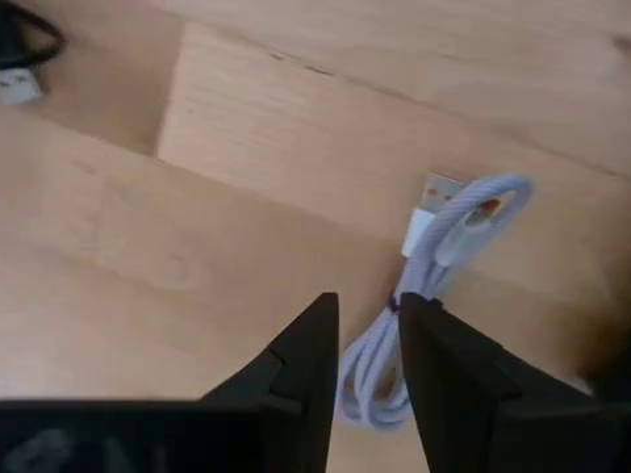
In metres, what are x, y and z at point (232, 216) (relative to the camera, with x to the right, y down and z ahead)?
(-0.028, -0.007, 0.144)

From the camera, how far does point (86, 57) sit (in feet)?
0.440

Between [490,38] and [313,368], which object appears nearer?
[313,368]

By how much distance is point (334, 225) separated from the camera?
0.464 ft

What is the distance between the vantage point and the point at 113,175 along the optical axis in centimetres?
14.4

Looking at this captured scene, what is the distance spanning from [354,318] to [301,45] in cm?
9.1

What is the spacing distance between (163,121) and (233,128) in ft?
0.074

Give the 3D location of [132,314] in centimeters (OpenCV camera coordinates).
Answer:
(-6.7, 2.8, 15.7)

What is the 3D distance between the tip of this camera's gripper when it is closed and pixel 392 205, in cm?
4.2

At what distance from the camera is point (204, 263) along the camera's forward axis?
149mm

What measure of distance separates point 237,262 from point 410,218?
0.061m

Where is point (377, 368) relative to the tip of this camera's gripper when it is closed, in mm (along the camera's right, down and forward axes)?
(6, 25, 32)

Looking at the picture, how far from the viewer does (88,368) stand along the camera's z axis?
0.165 m

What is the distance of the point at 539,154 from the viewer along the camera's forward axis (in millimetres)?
130

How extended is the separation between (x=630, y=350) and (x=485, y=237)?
65 mm

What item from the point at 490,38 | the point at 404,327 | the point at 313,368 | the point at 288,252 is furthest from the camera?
the point at 288,252

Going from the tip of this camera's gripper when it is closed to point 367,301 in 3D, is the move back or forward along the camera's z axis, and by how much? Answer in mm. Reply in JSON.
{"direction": "forward", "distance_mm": 39}

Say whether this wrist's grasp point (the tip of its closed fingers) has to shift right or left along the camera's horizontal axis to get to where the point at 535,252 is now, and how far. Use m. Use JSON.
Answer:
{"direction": "right", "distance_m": 0.058}

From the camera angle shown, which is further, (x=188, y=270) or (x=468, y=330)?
(x=188, y=270)

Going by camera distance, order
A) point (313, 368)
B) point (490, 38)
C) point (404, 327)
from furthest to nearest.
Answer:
point (490, 38) → point (404, 327) → point (313, 368)

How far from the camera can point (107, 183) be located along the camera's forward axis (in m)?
0.144

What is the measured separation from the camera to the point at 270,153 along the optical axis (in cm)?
13.7

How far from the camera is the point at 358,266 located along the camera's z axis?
0.474ft

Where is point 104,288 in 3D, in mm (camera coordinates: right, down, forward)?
(-75, 19, 155)

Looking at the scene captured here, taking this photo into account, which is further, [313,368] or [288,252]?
[288,252]

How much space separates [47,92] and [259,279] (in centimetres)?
9.0

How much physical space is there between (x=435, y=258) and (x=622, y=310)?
71 millimetres
